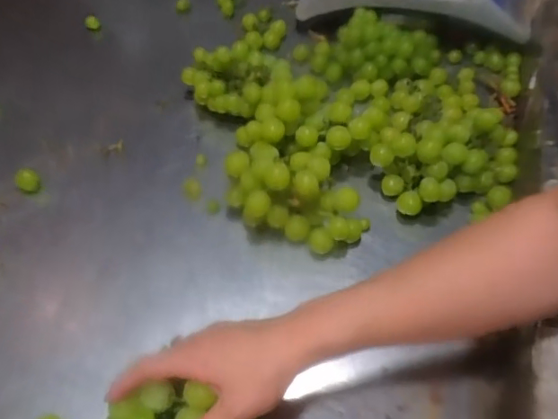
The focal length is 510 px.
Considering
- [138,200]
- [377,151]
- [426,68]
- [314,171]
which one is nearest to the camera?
[314,171]

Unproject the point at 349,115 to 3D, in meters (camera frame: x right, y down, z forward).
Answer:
(0.082, -0.109, 0.591)

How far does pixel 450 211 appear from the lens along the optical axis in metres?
0.570

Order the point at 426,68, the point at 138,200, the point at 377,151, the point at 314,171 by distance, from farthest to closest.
the point at 426,68 > the point at 138,200 > the point at 377,151 > the point at 314,171

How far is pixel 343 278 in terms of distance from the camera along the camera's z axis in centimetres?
52.8

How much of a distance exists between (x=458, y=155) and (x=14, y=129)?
1.830ft

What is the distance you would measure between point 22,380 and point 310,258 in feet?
1.009

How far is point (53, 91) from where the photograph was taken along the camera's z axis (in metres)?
0.698

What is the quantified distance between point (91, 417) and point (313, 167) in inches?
12.42

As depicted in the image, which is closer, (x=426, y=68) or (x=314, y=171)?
(x=314, y=171)

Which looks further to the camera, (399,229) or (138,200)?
(138,200)

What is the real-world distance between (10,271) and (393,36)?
0.547 metres

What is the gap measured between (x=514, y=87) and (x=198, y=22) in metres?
0.461

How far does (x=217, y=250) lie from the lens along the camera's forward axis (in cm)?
56.4

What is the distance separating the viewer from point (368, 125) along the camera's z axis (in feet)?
1.873

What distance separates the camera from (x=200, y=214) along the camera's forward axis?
0.600 metres

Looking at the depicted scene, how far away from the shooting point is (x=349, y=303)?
0.351m

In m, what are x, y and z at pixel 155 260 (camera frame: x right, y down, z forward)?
(-0.140, 0.057, 0.569)

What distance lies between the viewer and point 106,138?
0.676 m

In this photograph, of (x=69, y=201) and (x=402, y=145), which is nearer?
(x=402, y=145)

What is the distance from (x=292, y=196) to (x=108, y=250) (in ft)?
0.740

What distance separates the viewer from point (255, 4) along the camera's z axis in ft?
2.795

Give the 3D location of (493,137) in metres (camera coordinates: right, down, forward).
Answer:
(0.238, -0.080, 0.571)
